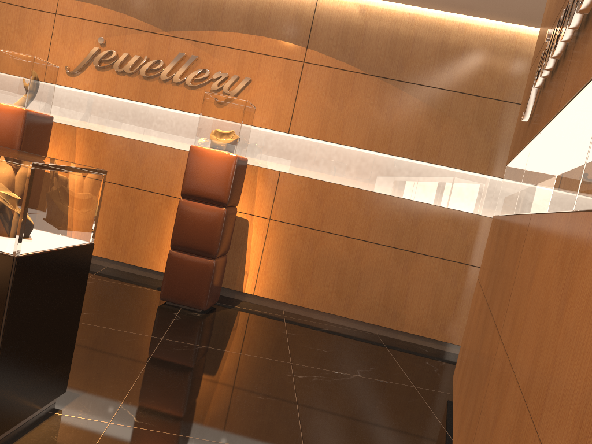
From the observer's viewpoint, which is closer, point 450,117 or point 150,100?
point 450,117

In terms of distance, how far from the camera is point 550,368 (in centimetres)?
117

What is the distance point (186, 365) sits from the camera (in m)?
3.48

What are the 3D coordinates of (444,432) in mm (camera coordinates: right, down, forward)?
(963, 1363, 3315)

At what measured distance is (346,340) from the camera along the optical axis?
490 centimetres

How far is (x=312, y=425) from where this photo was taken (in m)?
3.01

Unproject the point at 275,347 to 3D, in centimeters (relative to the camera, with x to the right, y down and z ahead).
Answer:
(-17, 104, 426)

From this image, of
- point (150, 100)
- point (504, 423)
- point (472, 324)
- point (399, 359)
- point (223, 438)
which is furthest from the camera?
point (150, 100)

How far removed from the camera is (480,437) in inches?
76.8

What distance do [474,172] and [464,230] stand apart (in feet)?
1.93

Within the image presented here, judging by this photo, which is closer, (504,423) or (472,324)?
(504,423)

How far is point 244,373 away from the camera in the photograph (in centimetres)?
357

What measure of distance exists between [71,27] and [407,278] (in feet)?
14.8

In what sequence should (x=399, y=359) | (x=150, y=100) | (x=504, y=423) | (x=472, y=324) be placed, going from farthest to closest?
1. (x=150, y=100)
2. (x=399, y=359)
3. (x=472, y=324)
4. (x=504, y=423)

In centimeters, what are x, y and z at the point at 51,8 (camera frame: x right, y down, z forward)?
(-267, -232, 559)

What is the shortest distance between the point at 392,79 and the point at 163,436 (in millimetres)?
4005

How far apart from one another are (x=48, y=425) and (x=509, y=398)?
2.06m

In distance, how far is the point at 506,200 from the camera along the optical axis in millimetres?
3320

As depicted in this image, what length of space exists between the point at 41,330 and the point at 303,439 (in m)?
1.47

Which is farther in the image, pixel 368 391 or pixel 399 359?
pixel 399 359

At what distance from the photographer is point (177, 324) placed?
4301 millimetres

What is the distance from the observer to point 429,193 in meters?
5.21

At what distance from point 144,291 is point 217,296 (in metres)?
0.74
